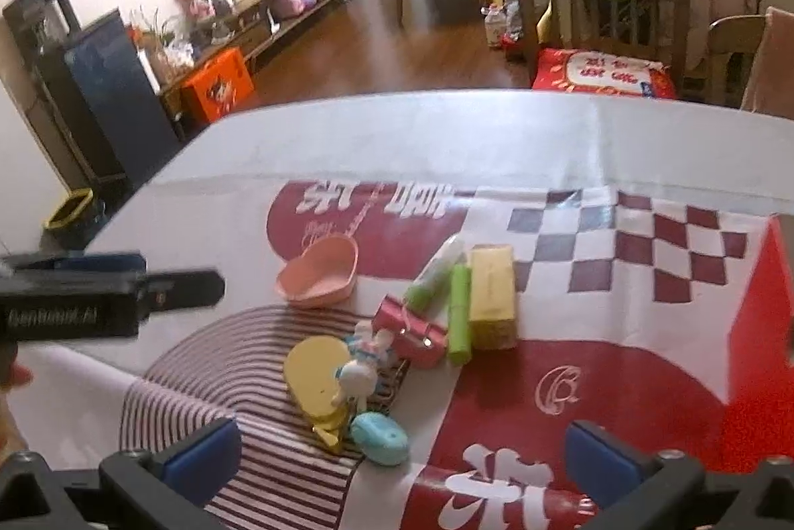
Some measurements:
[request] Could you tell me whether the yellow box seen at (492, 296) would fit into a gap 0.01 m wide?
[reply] No
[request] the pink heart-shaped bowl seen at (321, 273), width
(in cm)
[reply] 6.4 cm
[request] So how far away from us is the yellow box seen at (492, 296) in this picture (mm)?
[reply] 328 mm
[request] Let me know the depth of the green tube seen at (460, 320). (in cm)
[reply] 34.1 cm
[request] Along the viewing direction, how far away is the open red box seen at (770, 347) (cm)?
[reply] 20.1 cm
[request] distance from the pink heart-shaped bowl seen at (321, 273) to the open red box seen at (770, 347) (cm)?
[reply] 33.5 cm
